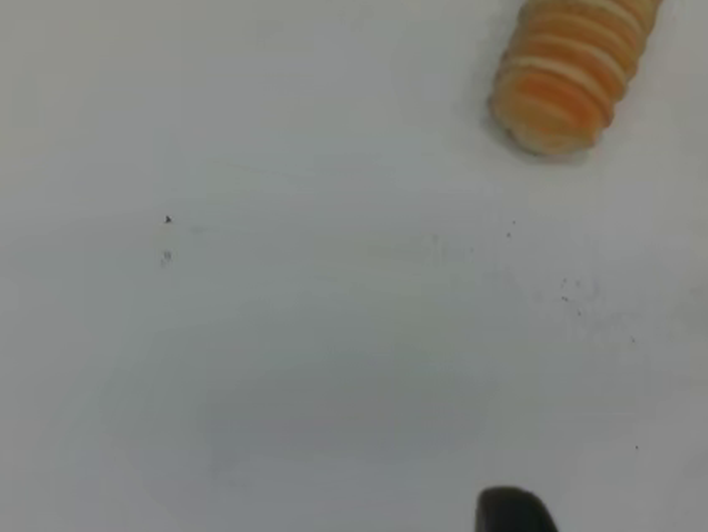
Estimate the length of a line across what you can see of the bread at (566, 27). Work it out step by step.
Actual span ~ 6.1 cm
Opposite edges: (523, 10), (638, 57)
Span in the image = sqrt((638 - 523)**2 + (57 - 10)**2) = 124 px
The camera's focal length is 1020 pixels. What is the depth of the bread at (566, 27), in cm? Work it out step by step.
Distance = focal length * actual span / span in the image = 1020 * 6.1 / 124 = 50.2 cm
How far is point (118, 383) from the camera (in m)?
0.46
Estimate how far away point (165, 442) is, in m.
0.45
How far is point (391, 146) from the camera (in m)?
0.51
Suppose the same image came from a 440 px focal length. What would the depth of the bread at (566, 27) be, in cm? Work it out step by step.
Distance = focal length * actual span / span in the image = 440 * 6.1 / 124 = 21.6 cm
